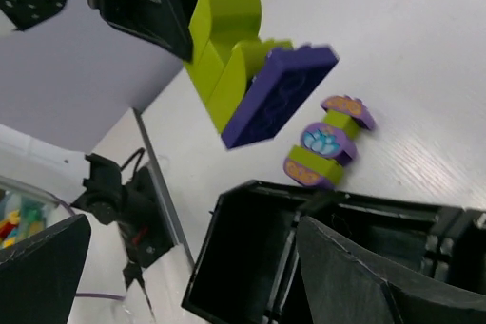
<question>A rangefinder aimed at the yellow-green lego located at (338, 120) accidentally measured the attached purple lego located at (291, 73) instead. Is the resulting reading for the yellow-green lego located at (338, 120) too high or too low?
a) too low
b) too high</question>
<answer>a</answer>
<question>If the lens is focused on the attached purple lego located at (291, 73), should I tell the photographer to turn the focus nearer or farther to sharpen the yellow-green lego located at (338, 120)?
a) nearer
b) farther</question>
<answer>b</answer>
